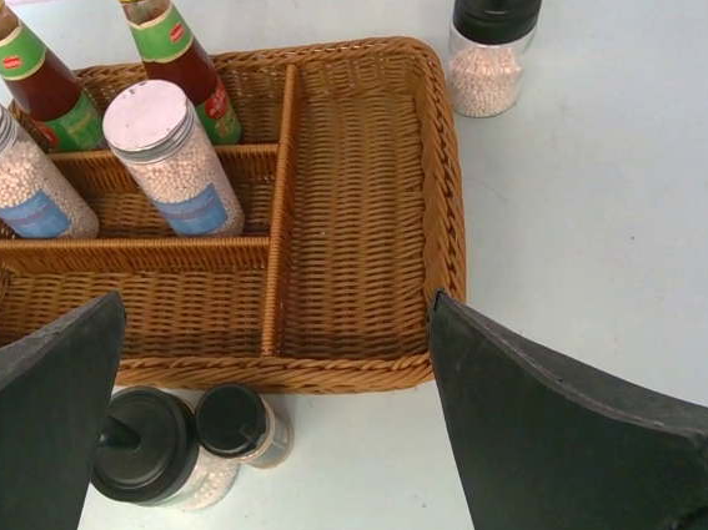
The bottle at (44,86) sideways from the fingers: how far? Roughly is fine.

0.18 m left

gripper pushed 0.18 m where it points... still short of the bottle at (44,86)?

Yes

Give me the range from the camera to the wicker tray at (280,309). Roughly is fine.

Around 0.39 m

